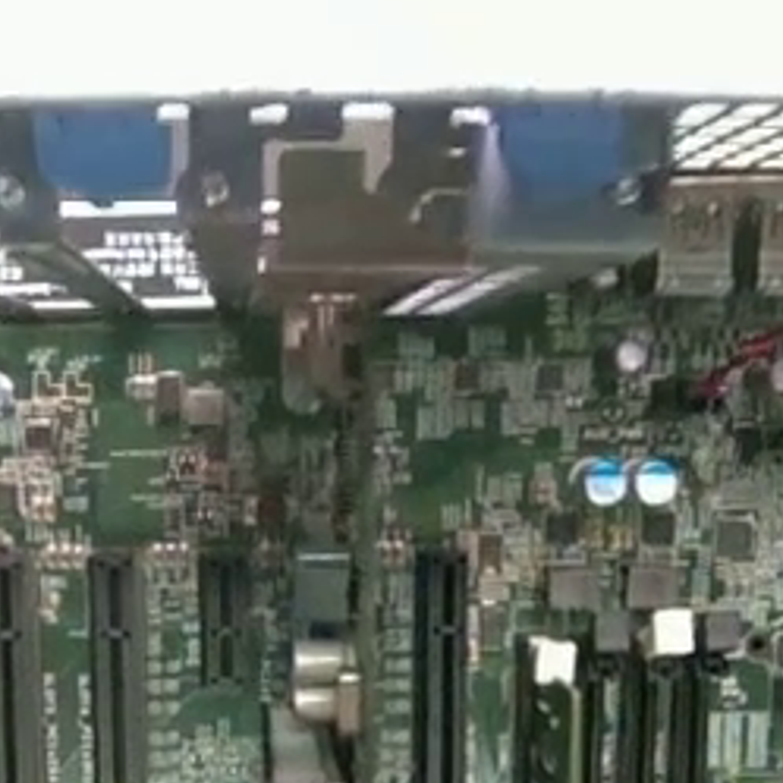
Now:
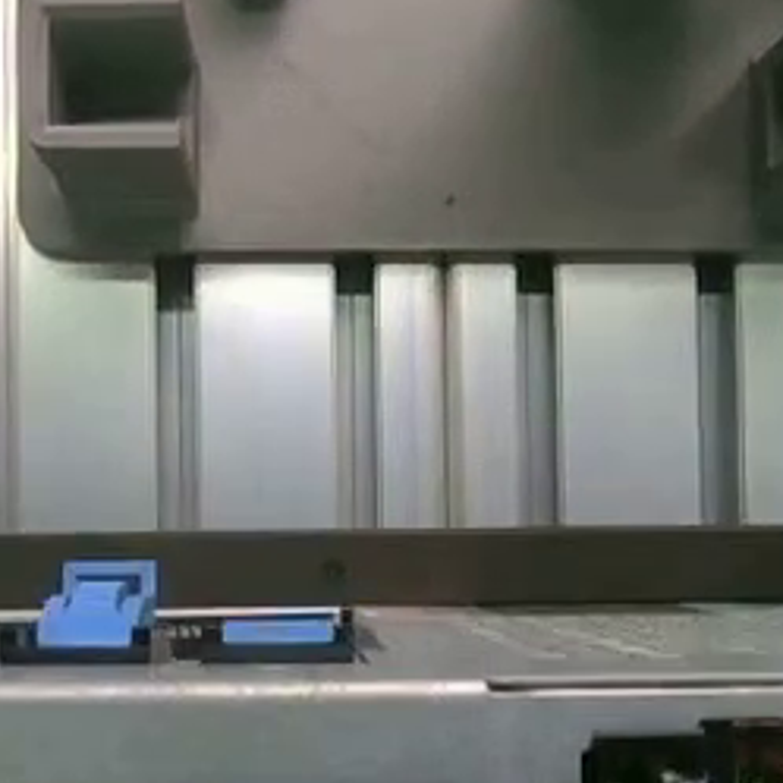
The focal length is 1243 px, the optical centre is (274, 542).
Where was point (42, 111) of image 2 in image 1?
out of view
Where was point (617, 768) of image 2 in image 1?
out of view
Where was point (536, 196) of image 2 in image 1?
out of view
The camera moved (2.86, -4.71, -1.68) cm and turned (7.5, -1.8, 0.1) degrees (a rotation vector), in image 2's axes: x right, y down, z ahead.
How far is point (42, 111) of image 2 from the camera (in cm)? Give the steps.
Match in image 1: out of view, so can't triangulate
Depth ~ 23.2 cm
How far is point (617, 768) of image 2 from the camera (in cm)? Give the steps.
Match in image 1: out of view, so can't triangulate
Depth ~ 10.2 cm
